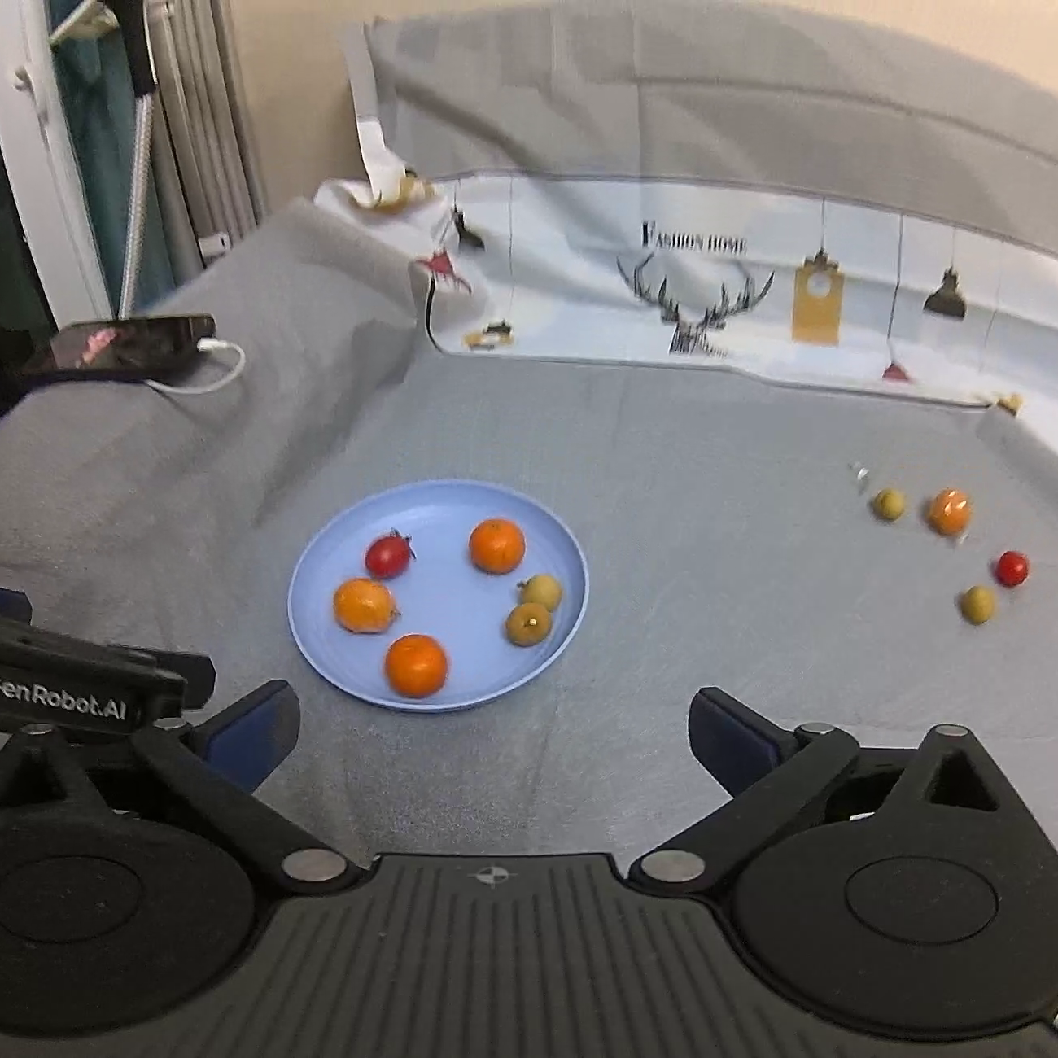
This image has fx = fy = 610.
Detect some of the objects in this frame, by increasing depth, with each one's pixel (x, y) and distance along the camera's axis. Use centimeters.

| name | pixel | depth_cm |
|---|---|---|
| orange fruit | [416, 666] | 34.4 |
| green olive | [977, 605] | 35.4 |
| red tomato | [1012, 567] | 36.9 |
| black smartphone | [163, 349] | 37.2 |
| orange fruit | [360, 605] | 37.8 |
| green olive | [544, 590] | 38.8 |
| orange fruit | [949, 513] | 41.2 |
| blue plate | [442, 596] | 41.2 |
| orange fruit | [496, 546] | 41.3 |
| red tomato | [390, 556] | 41.4 |
| green olive | [889, 504] | 43.6 |

